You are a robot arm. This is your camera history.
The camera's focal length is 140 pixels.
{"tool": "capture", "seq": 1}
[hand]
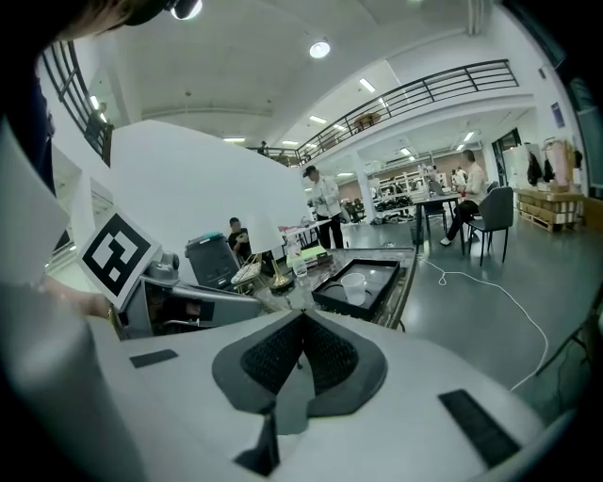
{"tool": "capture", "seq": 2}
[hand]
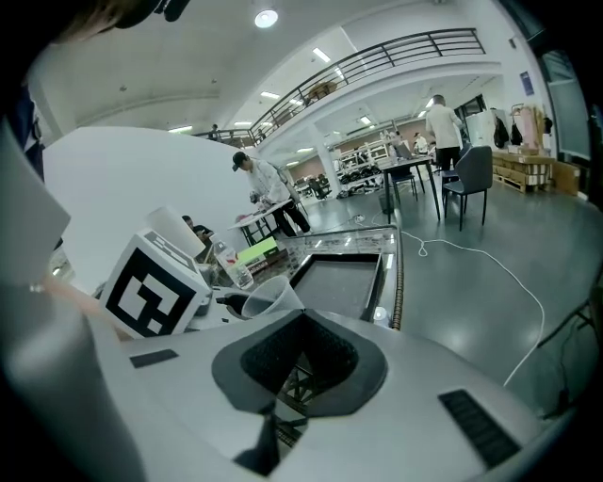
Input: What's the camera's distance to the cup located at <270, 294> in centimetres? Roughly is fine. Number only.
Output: 19
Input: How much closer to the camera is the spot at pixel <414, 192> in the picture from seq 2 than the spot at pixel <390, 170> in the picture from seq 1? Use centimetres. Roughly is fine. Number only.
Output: 175
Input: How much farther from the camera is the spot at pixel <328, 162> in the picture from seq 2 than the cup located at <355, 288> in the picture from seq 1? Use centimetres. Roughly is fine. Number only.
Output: 322
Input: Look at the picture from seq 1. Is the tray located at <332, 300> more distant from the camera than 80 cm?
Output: nope
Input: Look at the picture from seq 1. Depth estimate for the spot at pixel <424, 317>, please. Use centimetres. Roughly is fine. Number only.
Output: 80
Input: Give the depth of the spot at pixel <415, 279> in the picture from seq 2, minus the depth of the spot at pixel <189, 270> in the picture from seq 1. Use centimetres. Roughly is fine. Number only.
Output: -78
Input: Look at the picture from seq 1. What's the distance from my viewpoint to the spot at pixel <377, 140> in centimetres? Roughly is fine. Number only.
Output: 316
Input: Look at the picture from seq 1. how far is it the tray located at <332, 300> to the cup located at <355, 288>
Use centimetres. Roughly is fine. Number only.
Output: 9
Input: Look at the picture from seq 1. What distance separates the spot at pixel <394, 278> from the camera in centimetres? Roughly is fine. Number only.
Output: 45
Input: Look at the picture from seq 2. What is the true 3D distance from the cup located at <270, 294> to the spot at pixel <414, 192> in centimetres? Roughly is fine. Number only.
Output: 294
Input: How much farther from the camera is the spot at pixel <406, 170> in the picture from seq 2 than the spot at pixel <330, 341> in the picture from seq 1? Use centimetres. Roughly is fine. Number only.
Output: 178
